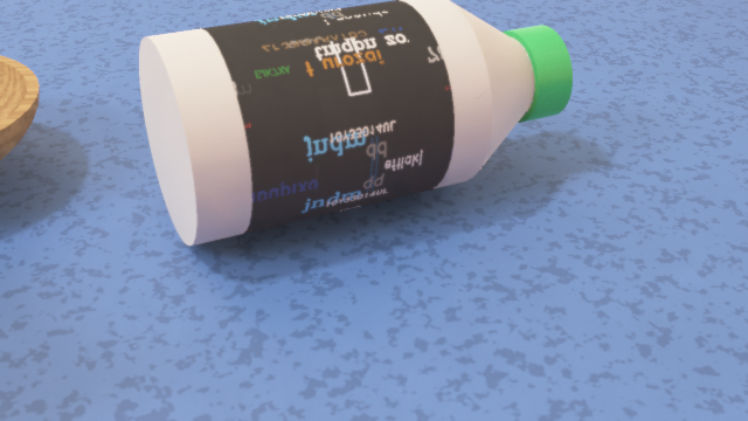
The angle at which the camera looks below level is 31 degrees.
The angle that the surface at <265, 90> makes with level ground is 48 degrees.
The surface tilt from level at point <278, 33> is 11 degrees.
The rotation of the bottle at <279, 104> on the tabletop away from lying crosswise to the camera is 25 degrees.
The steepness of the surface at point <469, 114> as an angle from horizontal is 80 degrees.
